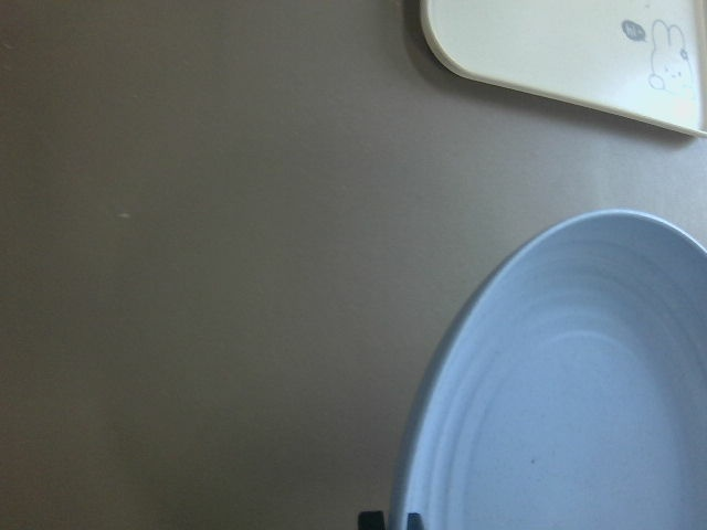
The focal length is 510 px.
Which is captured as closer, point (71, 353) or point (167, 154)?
point (71, 353)

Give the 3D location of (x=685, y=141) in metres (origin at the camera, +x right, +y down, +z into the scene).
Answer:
(0.246, -0.094, 0.381)

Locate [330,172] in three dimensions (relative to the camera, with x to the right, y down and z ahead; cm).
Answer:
(-1.1, -4.7, 25.3)

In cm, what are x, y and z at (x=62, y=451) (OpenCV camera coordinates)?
(-11.0, 6.9, 19.3)

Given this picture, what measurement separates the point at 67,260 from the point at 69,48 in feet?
0.288

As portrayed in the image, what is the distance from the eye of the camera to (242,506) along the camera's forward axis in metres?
0.218

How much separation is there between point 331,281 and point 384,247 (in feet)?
0.112

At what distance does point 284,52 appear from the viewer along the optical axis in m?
0.250

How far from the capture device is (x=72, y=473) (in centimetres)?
19.3

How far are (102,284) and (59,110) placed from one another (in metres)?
0.072

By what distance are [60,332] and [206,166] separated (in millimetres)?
90

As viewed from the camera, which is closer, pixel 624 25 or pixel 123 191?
pixel 123 191

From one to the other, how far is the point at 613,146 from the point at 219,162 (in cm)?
26.3

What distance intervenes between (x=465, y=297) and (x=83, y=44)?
21.5 cm

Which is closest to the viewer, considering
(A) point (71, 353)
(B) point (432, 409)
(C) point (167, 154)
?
(B) point (432, 409)

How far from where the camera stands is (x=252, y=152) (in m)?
0.238

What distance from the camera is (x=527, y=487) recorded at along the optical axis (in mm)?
193

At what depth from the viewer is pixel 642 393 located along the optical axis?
223 mm

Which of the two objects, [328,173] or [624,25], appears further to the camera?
[624,25]

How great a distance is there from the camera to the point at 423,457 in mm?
167

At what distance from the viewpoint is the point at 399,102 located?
274 millimetres

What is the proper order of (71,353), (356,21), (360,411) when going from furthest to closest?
(356,21) > (360,411) > (71,353)

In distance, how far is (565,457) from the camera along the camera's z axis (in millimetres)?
202
